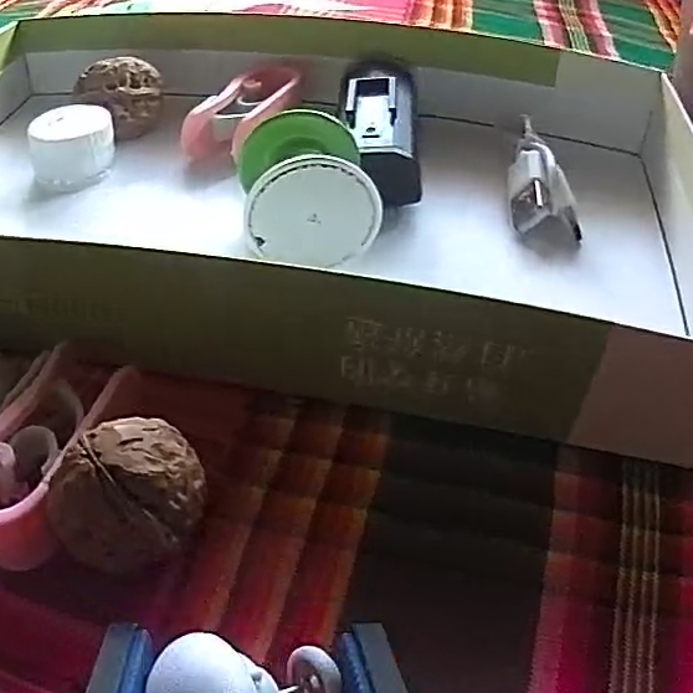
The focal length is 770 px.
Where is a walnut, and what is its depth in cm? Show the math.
Position in the image: (128, 487)
Opposite edges: (53, 531), (198, 459)
Size in pixels = √((198 − 53)² + (531 − 459)²) = 162 px
True size ≈ 2.8 cm
Distance = focal length × true size ÷ size in pixels = 770 × 2.8 ÷ 162 = 13.3 cm
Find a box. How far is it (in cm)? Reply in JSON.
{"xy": [631, 342], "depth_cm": 12.8}
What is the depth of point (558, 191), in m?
0.19
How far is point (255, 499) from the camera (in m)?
0.15
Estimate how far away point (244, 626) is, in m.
0.14
